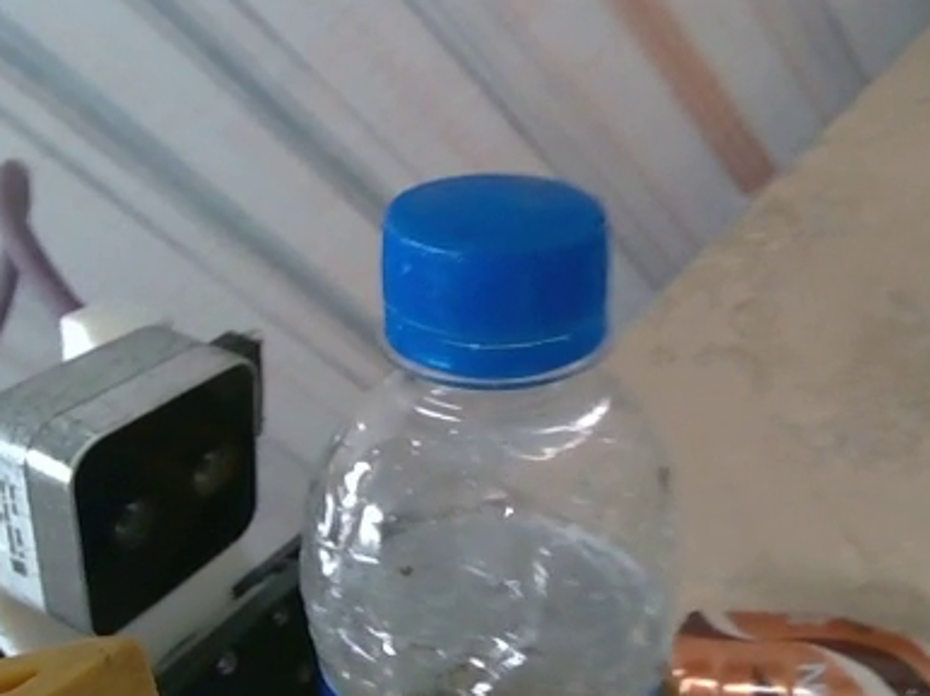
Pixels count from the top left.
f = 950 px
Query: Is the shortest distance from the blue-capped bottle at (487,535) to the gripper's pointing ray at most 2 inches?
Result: Yes.
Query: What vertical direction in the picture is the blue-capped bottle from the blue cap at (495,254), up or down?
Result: Down.
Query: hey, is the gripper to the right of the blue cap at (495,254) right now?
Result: Yes.
